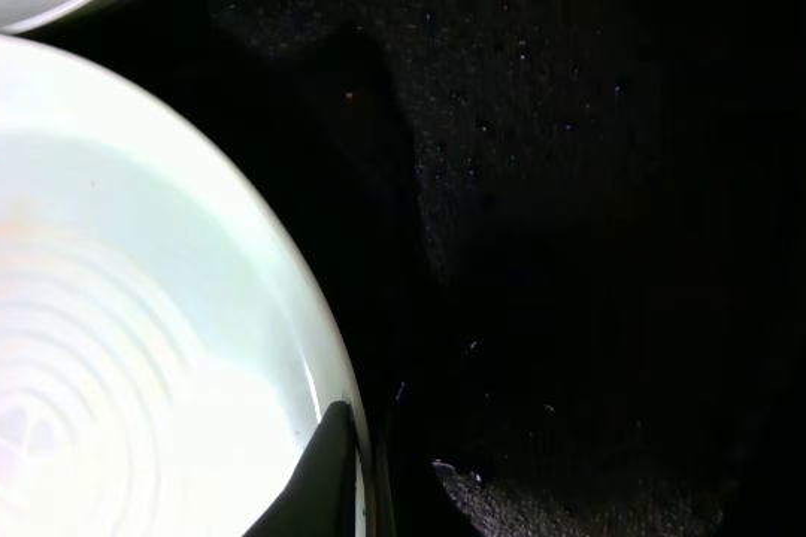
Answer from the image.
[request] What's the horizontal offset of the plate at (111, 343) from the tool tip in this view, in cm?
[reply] Left by 5.4 centimeters.
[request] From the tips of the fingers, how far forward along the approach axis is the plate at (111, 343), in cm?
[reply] Approx. 1.7 centimeters.
